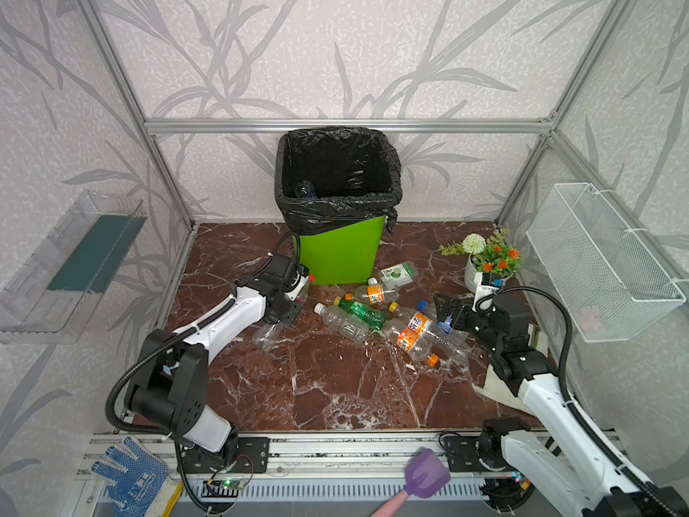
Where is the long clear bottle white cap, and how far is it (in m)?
(336, 317), 0.924 m
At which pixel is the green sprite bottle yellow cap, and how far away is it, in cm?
(375, 318), 91.6 cm
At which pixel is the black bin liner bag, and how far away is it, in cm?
(378, 192), 76.5 cm
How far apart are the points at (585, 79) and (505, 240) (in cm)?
56.1
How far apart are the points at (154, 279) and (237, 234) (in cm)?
31.2
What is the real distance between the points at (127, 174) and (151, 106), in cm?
20.9
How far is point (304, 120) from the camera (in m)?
0.975
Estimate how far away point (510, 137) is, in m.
1.031
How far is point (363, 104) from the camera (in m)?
0.952
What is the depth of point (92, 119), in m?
0.794
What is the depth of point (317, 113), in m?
0.964
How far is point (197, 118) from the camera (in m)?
0.968
